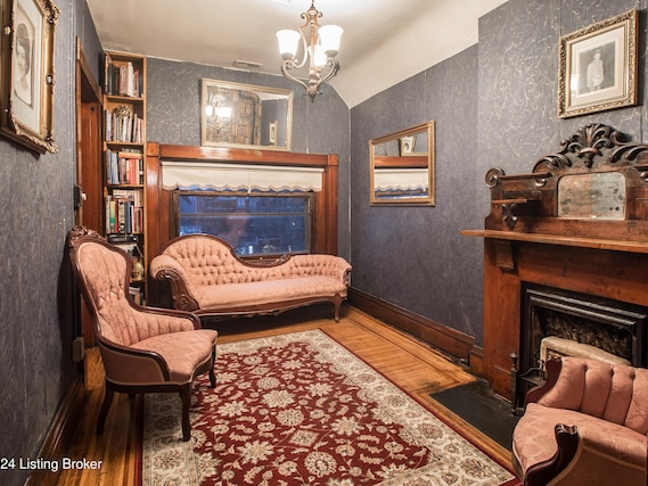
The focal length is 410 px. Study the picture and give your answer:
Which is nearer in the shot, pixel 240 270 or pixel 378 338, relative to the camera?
pixel 378 338

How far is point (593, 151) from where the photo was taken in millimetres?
2198

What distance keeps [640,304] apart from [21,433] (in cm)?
277

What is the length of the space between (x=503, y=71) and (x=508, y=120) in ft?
1.14

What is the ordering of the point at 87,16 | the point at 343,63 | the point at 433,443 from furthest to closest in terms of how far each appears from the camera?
the point at 343,63, the point at 87,16, the point at 433,443

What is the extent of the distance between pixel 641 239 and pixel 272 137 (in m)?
3.91

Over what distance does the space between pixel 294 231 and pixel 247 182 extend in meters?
0.88

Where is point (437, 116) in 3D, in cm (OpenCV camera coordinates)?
(105, -117, 377)

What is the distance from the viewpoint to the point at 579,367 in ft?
5.58

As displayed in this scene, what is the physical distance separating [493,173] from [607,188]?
2.63 ft

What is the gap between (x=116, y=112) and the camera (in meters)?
4.25

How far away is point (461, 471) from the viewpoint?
6.38ft

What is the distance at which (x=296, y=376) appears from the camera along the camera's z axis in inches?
121

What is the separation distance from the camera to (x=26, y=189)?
5.60ft

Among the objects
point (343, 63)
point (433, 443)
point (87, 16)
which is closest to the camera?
point (433, 443)

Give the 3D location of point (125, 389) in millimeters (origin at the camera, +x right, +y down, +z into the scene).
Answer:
(-1059, 787, 2240)

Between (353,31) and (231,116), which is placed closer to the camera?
(353,31)

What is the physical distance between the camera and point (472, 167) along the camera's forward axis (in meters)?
3.37

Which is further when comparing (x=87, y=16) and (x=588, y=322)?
(x=87, y=16)

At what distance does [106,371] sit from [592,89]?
310cm

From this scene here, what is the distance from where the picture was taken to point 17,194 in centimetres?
160

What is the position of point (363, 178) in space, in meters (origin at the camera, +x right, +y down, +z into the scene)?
(0.50, -0.81, 5.09)

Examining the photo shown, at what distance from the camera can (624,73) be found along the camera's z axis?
2079mm
